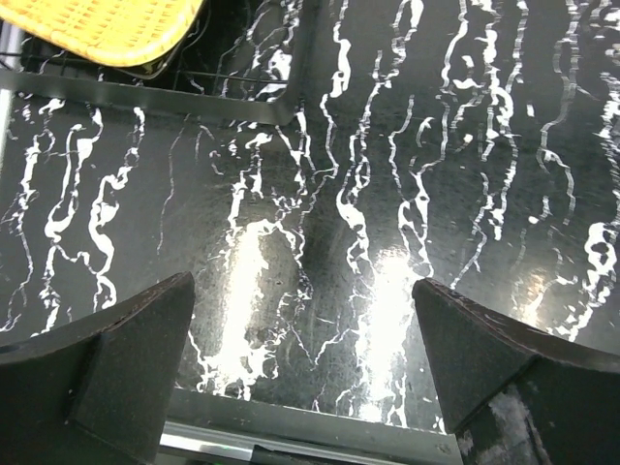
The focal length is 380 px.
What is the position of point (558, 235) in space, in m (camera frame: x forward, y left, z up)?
(0.324, -0.214, 0.000)

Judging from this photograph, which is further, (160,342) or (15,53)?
(15,53)

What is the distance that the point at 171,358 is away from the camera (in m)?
0.123

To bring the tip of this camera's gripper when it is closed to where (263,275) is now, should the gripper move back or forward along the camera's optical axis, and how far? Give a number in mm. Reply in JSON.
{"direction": "forward", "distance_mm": 181}

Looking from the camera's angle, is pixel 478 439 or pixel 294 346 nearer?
pixel 478 439

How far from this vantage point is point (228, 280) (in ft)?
1.085

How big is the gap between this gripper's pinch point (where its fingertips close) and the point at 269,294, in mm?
187

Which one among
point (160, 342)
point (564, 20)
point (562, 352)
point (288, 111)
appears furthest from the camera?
point (564, 20)

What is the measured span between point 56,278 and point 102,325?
0.305 metres

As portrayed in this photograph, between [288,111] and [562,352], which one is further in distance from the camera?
[288,111]

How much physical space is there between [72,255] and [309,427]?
0.856 ft

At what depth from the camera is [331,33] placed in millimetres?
331

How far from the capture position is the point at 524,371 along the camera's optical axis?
0.254 feet

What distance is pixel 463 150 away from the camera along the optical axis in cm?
32.7

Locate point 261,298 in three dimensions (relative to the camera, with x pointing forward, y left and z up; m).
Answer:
(0.330, 0.044, -0.055)

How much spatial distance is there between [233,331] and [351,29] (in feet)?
0.936

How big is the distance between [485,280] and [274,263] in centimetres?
18.4

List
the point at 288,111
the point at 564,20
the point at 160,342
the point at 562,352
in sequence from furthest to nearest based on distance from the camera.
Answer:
the point at 564,20
the point at 288,111
the point at 160,342
the point at 562,352

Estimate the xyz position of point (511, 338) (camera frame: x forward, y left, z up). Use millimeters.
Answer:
(86, -46, -24)

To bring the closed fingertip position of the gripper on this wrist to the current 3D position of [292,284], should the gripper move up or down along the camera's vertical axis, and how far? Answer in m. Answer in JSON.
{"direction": "down", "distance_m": 0.023}

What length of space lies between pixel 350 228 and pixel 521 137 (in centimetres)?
16.9

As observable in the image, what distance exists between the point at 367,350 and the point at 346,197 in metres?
0.134

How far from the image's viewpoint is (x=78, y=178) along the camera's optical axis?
0.335 m

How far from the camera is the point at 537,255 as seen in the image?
324 mm

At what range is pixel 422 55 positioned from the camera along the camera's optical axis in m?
0.329

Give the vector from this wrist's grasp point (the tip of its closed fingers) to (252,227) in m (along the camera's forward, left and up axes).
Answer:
(0.181, 0.050, 0.027)

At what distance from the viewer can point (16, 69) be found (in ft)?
1.119
